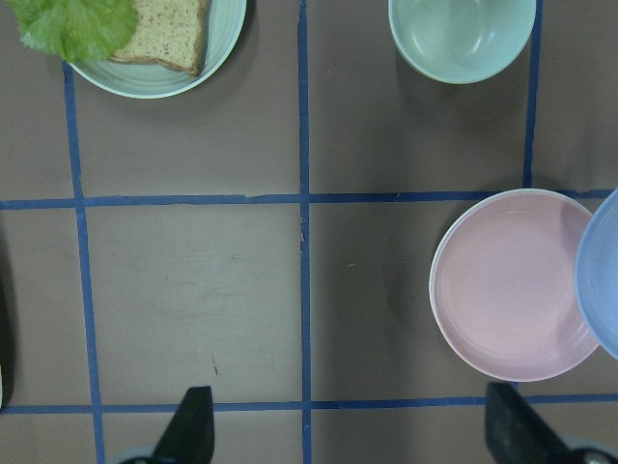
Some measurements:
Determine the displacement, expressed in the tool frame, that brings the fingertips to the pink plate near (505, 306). right: 20 centimetres, down: 6 centimetres, forward: 33 centimetres
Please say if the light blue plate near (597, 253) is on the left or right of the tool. right
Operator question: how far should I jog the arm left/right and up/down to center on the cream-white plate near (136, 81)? left: 19 centimetres, up: 18 centimetres
